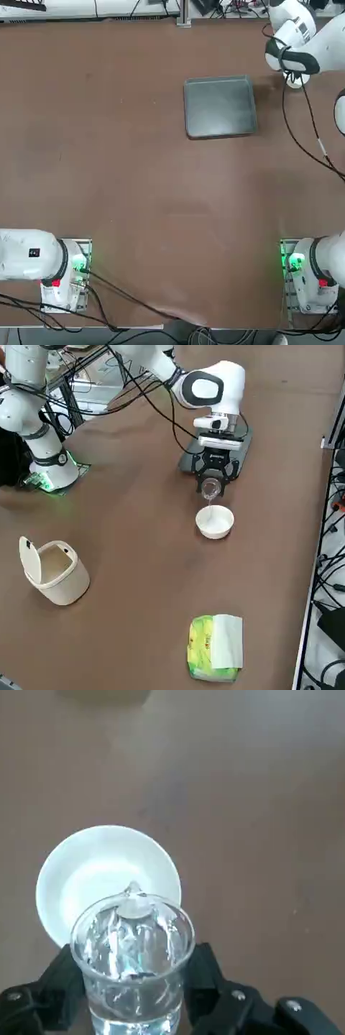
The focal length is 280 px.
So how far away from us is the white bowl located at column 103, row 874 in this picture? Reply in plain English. 26.0 centimetres or so.
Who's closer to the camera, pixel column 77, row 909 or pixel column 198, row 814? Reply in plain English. Pixel column 77, row 909 sits closer.
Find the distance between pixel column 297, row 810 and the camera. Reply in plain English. 37.2 centimetres from the camera.
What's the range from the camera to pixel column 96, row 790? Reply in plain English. It's 31.1 centimetres away.
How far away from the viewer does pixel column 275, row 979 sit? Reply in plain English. It's 27.9 centimetres away.
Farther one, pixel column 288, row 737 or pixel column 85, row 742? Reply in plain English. I think pixel column 288, row 737.
